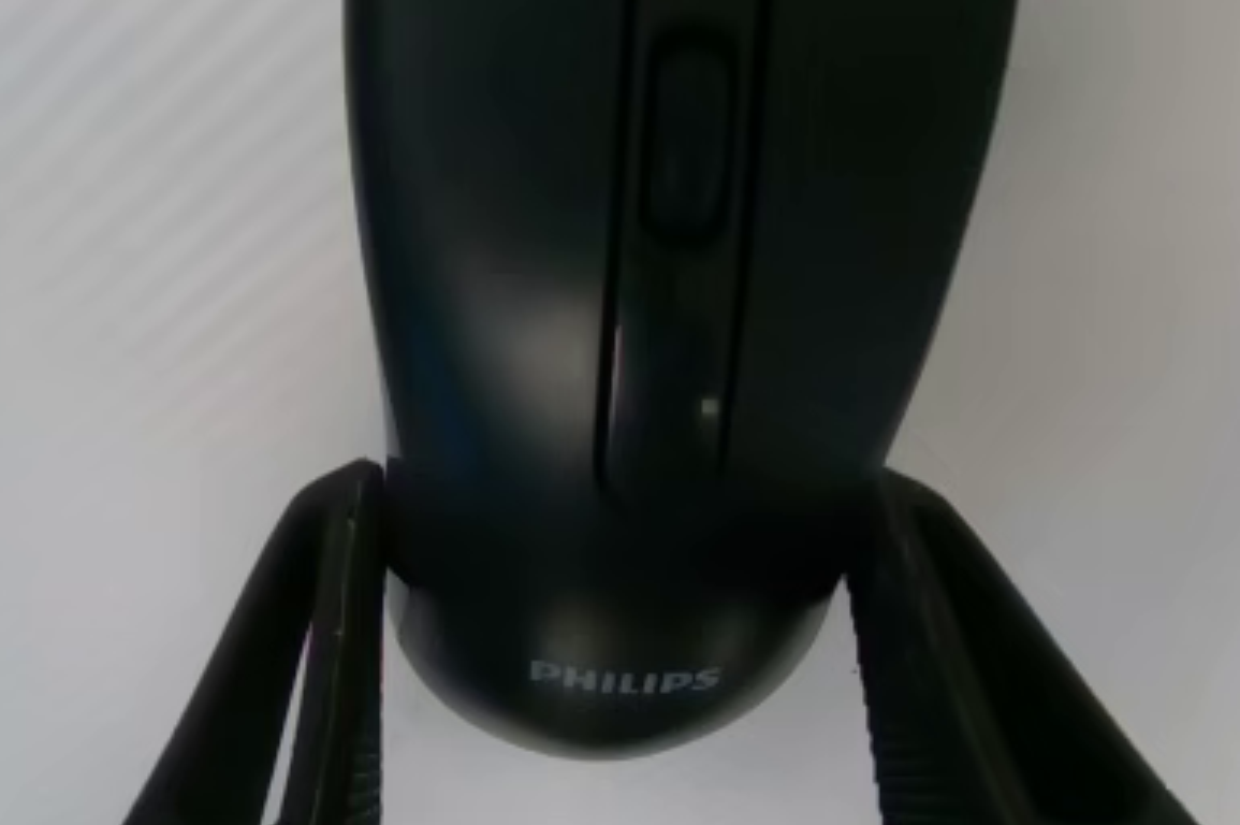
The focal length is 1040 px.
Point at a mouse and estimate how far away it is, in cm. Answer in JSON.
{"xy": [665, 143], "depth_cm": 8.6}
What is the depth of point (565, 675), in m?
0.110
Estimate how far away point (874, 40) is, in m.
0.086
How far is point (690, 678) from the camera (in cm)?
11.0
